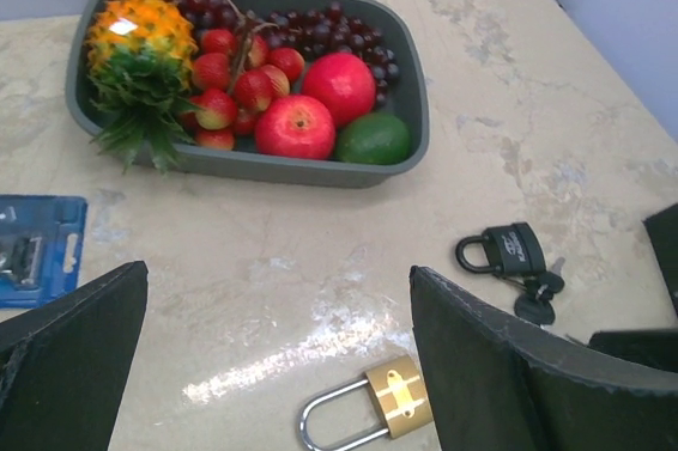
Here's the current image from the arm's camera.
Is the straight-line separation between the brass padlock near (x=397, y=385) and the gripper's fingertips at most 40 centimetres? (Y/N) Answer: Y
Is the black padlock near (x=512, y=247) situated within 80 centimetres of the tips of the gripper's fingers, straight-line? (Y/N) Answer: Y
